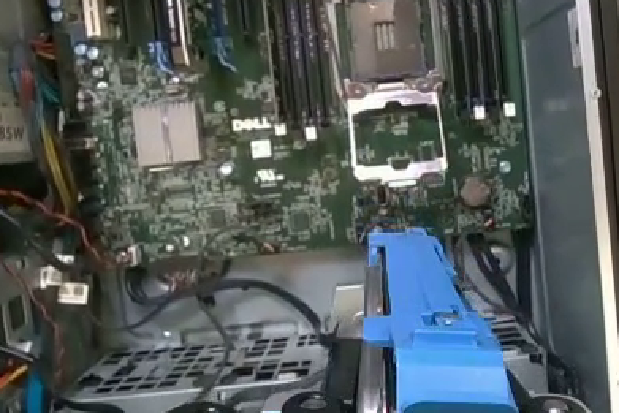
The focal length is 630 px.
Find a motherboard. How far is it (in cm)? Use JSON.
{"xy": [281, 3], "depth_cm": 43.4}
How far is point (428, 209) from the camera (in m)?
0.45
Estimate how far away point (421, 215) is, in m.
0.45
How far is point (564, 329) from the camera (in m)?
0.40
